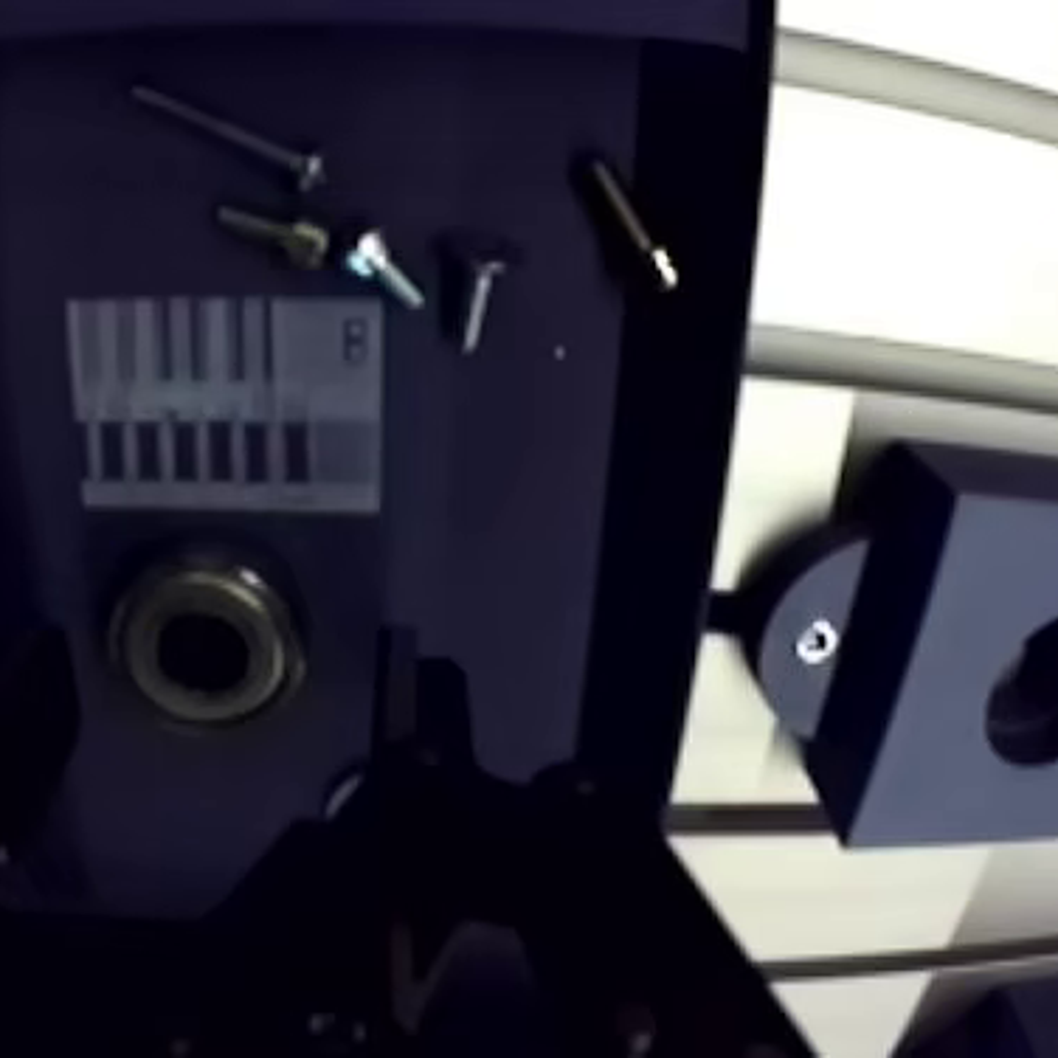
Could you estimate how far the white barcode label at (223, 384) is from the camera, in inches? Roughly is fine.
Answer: The white barcode label at (223, 384) has a depth from the camera of 7 in.
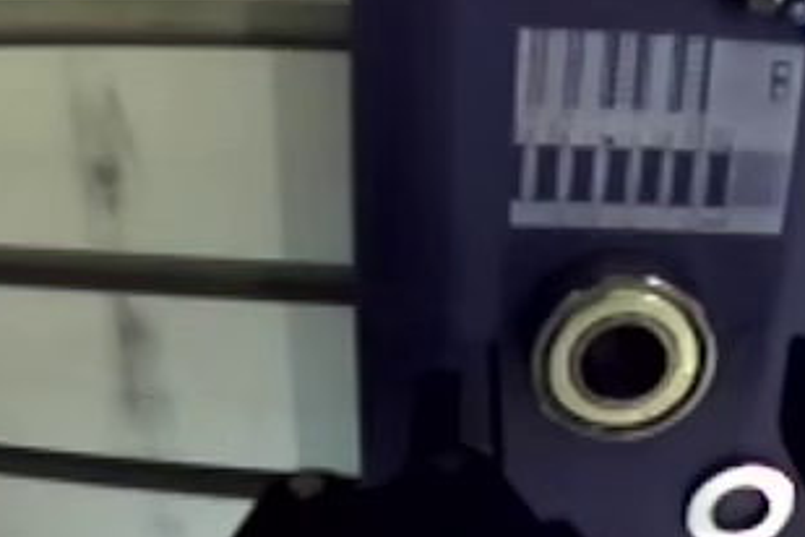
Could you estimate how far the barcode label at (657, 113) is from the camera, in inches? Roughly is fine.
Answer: The barcode label at (657, 113) has a depth from the camera of 7 in.
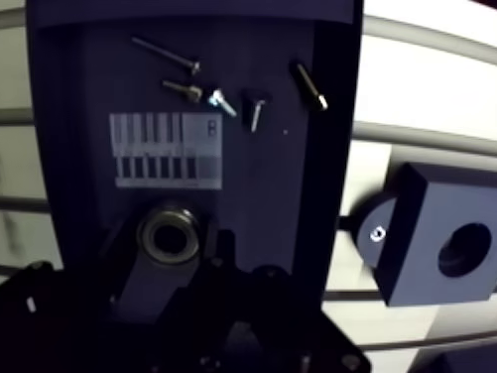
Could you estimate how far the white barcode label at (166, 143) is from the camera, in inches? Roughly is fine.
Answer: The white barcode label at (166, 143) has a depth from the camera of 7 in.
